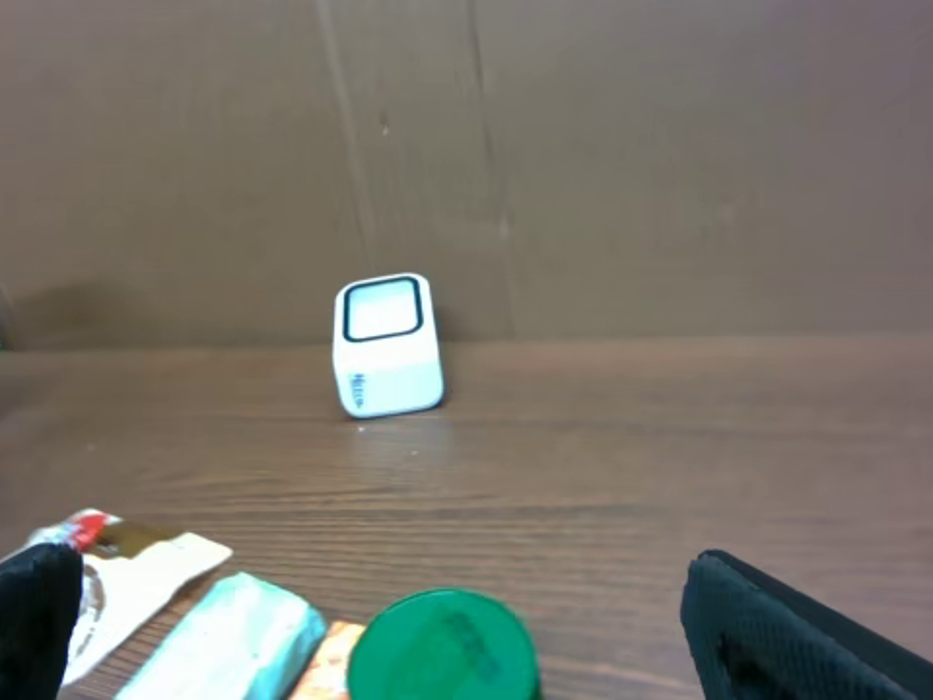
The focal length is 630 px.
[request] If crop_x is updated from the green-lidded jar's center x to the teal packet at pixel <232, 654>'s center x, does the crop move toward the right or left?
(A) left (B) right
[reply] A
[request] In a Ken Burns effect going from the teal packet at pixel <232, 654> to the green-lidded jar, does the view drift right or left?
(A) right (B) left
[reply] A
